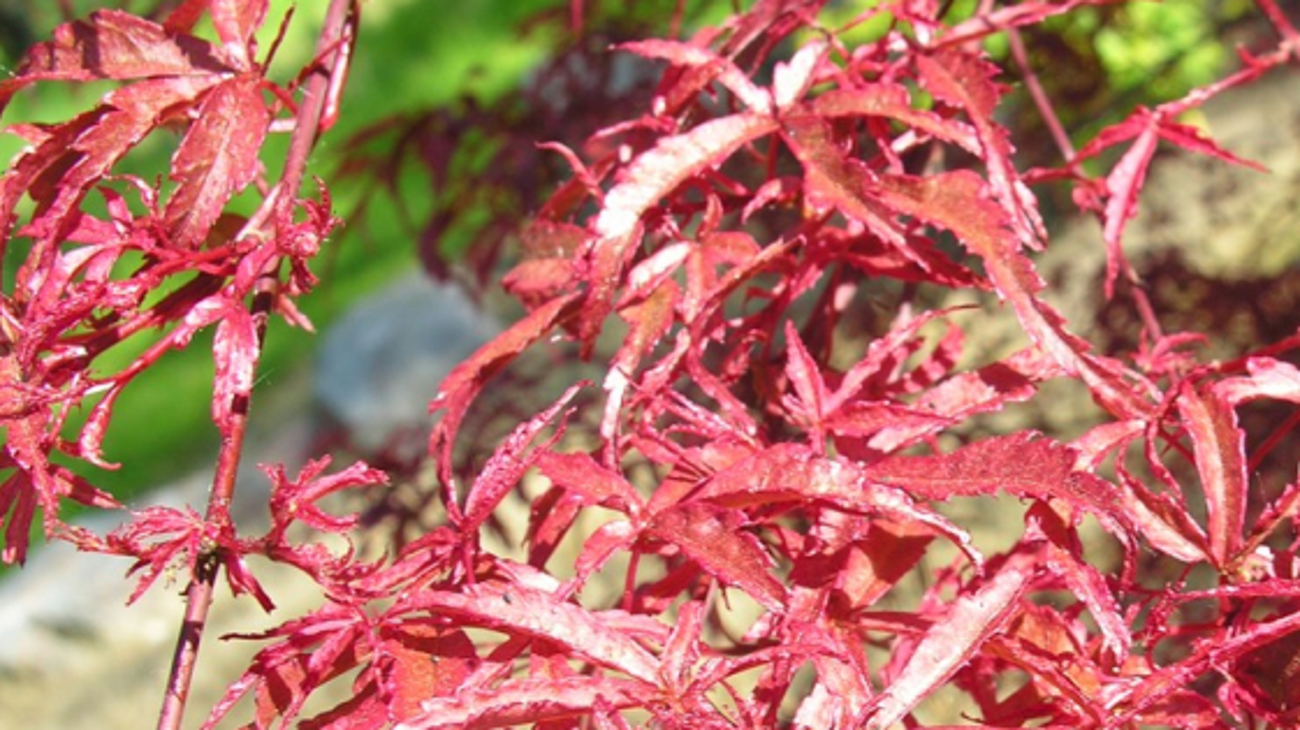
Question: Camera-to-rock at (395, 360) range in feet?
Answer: 8.7

